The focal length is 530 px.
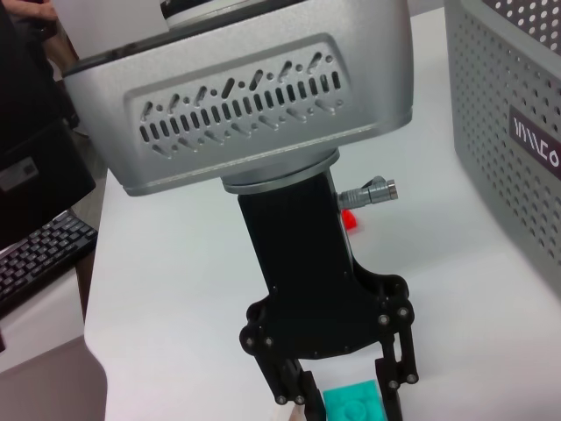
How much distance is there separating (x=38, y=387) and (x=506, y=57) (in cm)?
65.8

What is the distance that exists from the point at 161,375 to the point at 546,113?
28.6 centimetres

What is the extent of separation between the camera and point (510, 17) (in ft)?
1.40

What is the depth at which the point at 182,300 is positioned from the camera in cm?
41.6

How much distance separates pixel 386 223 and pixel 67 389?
477 mm

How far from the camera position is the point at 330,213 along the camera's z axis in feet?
0.64

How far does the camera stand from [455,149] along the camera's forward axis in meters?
0.44

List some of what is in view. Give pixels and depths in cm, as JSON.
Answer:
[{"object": "keyboard", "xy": [36, 260], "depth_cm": 82.8}]

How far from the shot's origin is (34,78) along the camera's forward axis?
670 mm

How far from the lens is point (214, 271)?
43.1cm

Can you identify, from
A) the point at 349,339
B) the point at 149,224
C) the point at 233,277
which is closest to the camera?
the point at 349,339

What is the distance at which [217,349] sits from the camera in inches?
14.61

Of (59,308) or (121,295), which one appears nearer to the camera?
(121,295)

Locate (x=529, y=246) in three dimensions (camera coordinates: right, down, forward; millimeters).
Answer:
(154, 21, 340)

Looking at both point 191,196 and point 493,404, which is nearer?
point 493,404

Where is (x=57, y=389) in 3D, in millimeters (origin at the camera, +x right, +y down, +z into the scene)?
(-286, 220, 671)

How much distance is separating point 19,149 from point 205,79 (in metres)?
0.63

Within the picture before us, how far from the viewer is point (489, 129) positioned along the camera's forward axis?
34.4 cm
